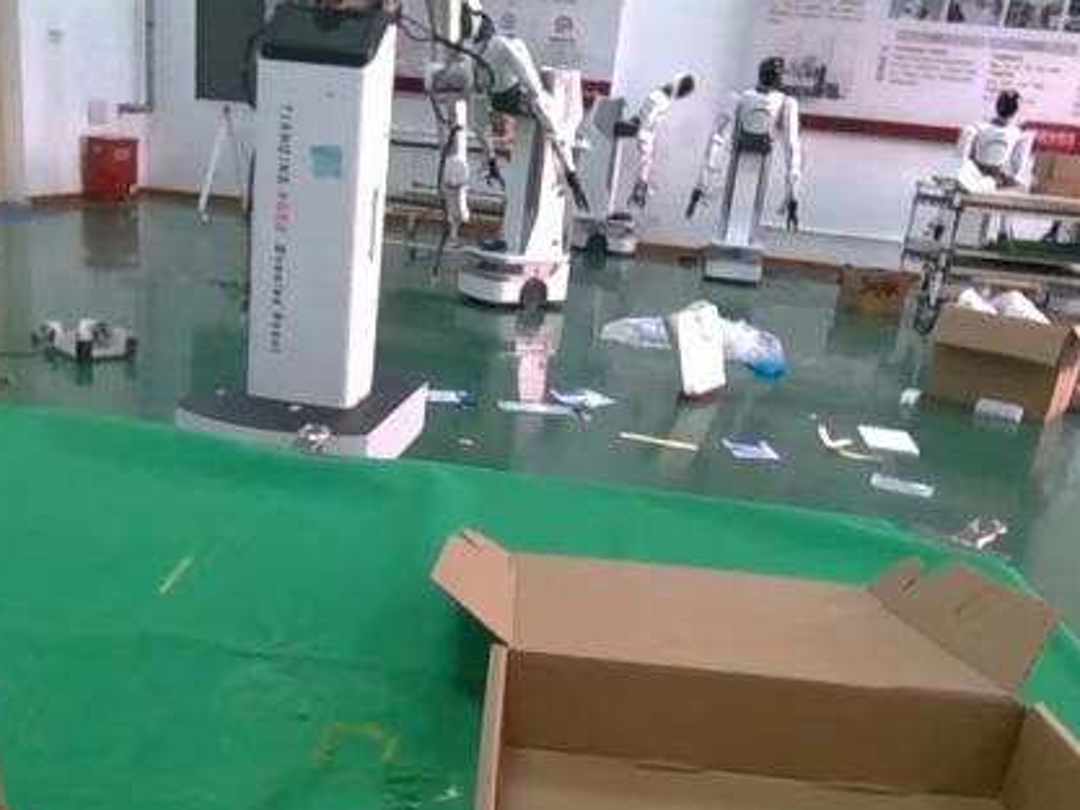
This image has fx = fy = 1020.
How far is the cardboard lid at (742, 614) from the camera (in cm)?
48.0
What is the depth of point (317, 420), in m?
2.588
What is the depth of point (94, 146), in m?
5.768
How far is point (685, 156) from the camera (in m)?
5.803
